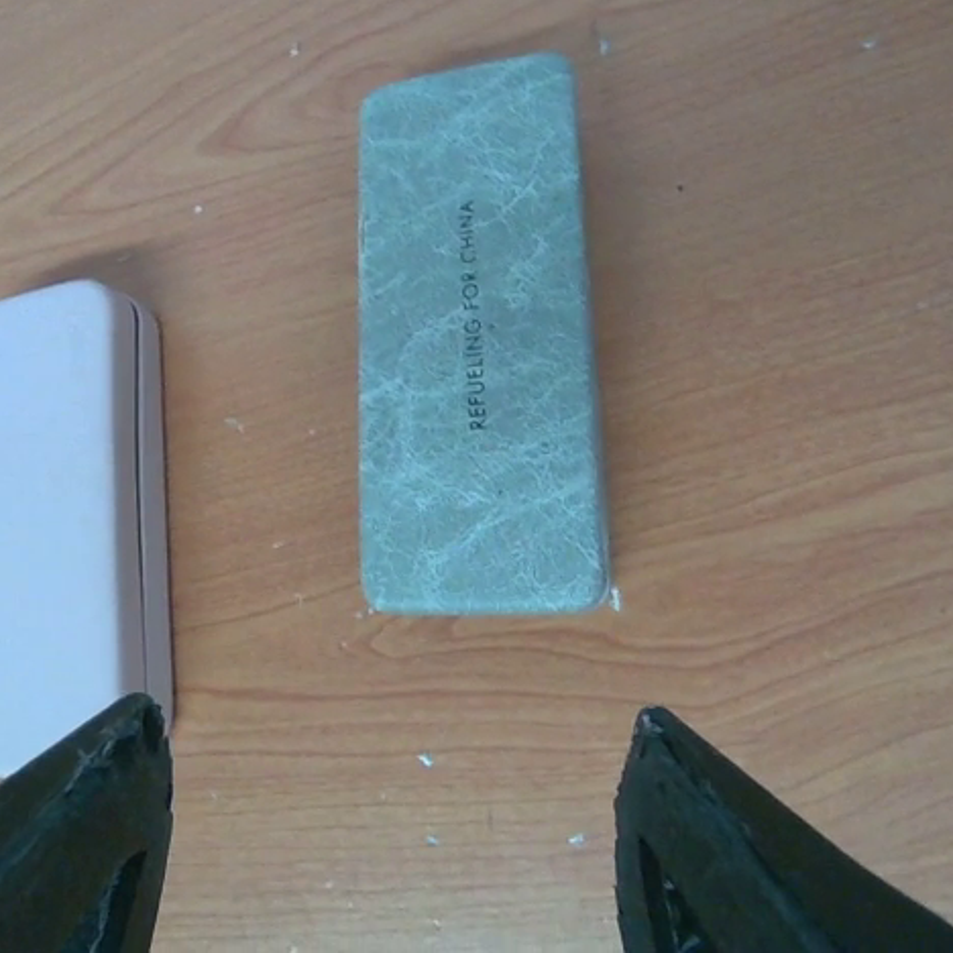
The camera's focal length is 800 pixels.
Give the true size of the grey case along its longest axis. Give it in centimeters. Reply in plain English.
Around 15.7 cm long.
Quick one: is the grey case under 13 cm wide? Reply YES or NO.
YES
